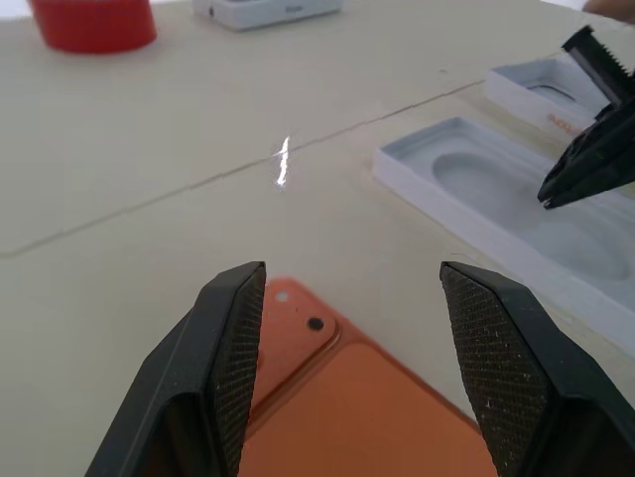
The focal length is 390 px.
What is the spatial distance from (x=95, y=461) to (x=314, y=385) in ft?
0.344

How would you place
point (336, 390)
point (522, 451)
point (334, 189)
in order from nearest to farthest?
1. point (522, 451)
2. point (336, 390)
3. point (334, 189)

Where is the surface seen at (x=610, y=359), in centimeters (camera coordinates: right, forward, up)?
(13.4, 17.7, -5.5)

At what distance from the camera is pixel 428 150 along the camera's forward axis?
289 millimetres

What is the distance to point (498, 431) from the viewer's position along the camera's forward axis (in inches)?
2.78

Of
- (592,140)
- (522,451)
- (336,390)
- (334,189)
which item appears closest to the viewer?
(522,451)

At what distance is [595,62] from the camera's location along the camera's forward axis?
21.9cm

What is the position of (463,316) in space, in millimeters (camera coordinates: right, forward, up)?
(33, 89, -17)

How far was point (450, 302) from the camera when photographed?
9.7 cm

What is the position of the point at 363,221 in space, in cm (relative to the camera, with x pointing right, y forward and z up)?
(2.7, 23.5, 1.2)

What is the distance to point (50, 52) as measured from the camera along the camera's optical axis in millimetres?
387

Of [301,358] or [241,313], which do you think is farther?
[301,358]

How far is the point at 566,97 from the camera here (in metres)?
0.387

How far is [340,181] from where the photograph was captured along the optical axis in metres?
0.263

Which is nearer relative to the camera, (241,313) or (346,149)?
(241,313)

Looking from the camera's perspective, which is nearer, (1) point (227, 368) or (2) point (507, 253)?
(1) point (227, 368)

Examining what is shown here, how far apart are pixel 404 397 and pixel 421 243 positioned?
0.099 metres

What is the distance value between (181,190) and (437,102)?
24.9 cm

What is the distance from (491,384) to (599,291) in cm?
15.4

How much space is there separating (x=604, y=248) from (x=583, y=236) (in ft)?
0.042

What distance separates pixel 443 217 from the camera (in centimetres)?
23.9

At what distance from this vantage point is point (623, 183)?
0.188 metres
